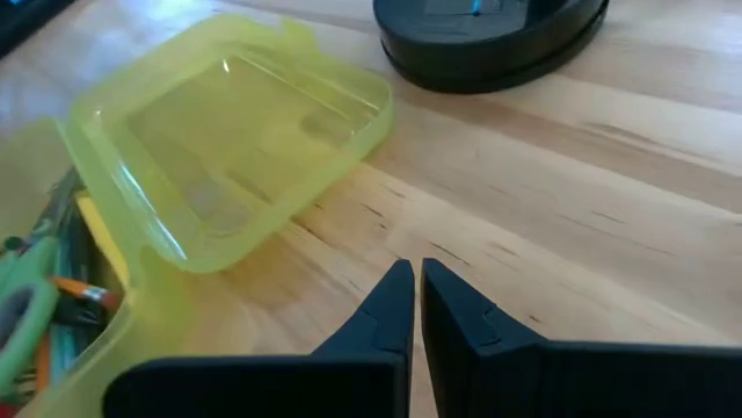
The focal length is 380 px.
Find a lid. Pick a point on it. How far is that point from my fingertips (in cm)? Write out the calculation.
Where the fingertips would meet: at (414, 275), depth ~ 10.9 cm
Lid: at (232, 128), depth ~ 25.6 cm
Ahead = object depth - fingertip depth = 25.6 - 10.9 = 14.7 cm
Right of the fingertips ~ -11.0 cm
Down from the fingertips ~ -7.5 cm
Distance = sqrt(ahead**2 + right**2 + down**2) = sqrt(14.7**2 + (-11.0)**2 + (-7.5)**2) = 19.8 cm
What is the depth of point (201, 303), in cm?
18.9
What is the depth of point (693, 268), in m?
0.130
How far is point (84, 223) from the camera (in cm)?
23.6
